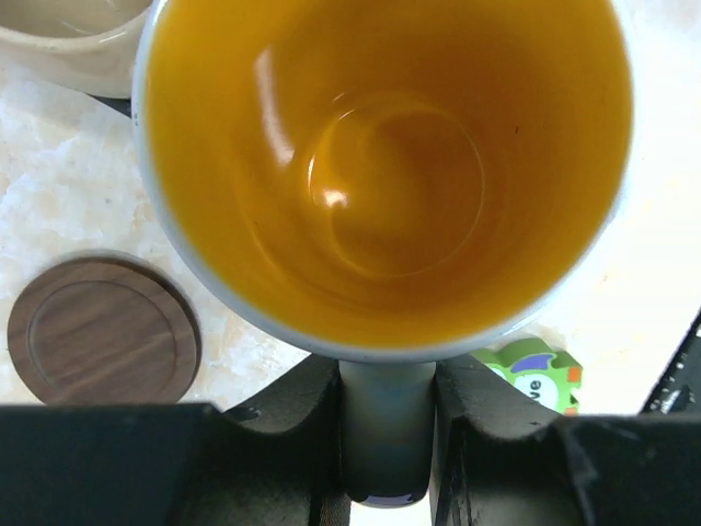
> camera to the surface at (564, 389) longer than camera to the surface at (8, 36)? Return a boolean.
true
> please estimate depth for the surface at (475, 329)
No need to be exact.
80 millimetres
> Which of these is closer to the viewer: the surface at (139, 213) or the surface at (344, 167)?
the surface at (344, 167)
